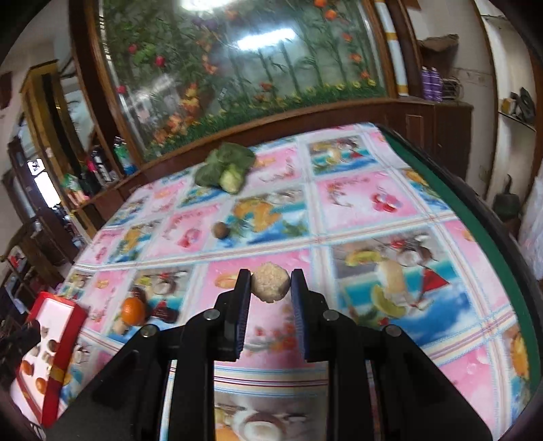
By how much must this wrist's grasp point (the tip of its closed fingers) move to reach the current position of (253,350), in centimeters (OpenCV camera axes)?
(-1.4, 6.5, 1.6)

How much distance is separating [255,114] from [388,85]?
82.5cm

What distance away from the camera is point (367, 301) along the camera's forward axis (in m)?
0.15

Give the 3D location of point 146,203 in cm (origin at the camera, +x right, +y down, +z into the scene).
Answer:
(-33.4, -5.6, 49.8)

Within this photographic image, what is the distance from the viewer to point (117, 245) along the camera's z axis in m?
0.37

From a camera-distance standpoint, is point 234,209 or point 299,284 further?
point 234,209

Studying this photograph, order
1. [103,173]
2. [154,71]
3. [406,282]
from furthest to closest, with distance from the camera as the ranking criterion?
[103,173] > [154,71] > [406,282]

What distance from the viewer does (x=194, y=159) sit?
1.21 metres

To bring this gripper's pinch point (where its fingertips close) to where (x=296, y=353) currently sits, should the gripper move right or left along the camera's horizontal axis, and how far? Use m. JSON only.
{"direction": "right", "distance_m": 0.019}

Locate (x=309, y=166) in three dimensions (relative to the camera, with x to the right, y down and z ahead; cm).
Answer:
(7.5, -10.6, 37.5)

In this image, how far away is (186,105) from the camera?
41.29 inches

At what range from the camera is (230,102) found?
1081 millimetres

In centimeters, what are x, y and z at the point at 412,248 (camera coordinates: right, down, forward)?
(14.2, 2.5, 17.2)

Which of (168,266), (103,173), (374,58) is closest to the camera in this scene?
(168,266)

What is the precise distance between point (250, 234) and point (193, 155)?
1117mm

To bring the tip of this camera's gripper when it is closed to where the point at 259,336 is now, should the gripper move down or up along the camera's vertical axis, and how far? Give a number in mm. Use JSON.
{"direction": "down", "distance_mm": 56}

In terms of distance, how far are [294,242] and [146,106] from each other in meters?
1.43

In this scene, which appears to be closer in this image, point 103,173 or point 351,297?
point 351,297

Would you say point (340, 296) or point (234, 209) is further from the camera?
point (234, 209)

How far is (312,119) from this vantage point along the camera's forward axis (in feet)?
3.39

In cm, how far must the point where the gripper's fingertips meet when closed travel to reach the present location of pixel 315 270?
7.7

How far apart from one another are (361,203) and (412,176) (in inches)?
4.45

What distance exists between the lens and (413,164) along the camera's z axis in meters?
0.29

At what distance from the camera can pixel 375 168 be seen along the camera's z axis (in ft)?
1.01

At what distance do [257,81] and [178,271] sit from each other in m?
1.16

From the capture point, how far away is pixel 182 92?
100.7 cm

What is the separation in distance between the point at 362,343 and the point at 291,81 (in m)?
1.27
